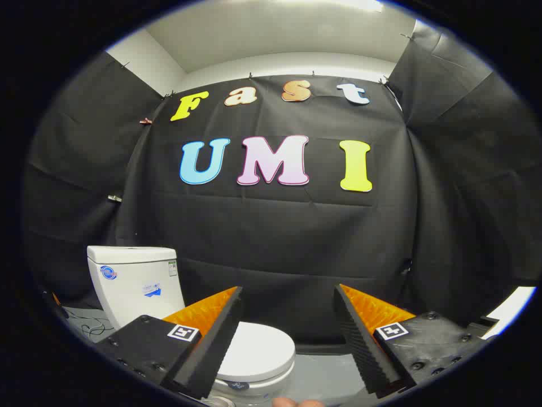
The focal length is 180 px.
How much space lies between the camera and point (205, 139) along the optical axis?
1.110m

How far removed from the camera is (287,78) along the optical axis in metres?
1.179

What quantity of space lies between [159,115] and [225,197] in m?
1.291

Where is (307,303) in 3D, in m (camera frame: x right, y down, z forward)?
(0.158, 0.532, 0.733)

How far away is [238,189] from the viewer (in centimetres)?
95.6

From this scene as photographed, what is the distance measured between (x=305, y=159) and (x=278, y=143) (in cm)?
19.8

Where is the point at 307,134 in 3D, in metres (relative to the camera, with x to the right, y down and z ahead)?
(0.198, -0.456, 0.977)

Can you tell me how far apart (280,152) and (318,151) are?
201 millimetres

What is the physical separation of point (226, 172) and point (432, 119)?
1.162 m

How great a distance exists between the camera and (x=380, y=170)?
2.673ft

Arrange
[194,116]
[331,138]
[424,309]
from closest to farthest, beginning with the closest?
[424,309], [331,138], [194,116]

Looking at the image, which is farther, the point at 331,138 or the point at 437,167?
the point at 331,138

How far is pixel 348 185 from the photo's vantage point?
838 millimetres

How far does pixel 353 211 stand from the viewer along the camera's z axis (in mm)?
803

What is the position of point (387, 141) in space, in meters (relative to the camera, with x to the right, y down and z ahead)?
(0.635, -0.413, 0.834)

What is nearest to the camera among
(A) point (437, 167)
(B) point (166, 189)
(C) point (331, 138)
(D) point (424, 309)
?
(D) point (424, 309)

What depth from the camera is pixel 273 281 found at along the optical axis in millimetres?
790

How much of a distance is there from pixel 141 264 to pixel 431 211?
1167 mm

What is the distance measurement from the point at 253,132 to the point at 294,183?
0.472 m

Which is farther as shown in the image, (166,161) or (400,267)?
(166,161)

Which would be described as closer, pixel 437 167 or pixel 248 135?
pixel 437 167

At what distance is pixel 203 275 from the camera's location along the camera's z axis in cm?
85.5

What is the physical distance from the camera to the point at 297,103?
3.528ft
